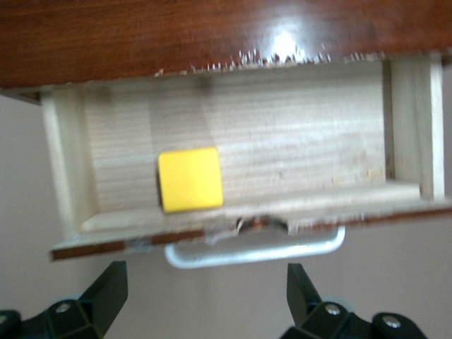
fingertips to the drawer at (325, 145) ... right 109 mm, up 72 mm, forward 115 mm
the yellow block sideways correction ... left 20 mm
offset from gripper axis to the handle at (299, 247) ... right 77 mm, down 21 mm
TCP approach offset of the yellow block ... 64 mm
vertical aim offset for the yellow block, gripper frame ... up 50 mm
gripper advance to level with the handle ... 85 mm
